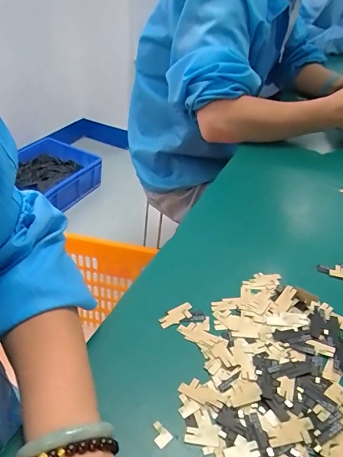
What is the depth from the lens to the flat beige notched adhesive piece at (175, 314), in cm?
38.4
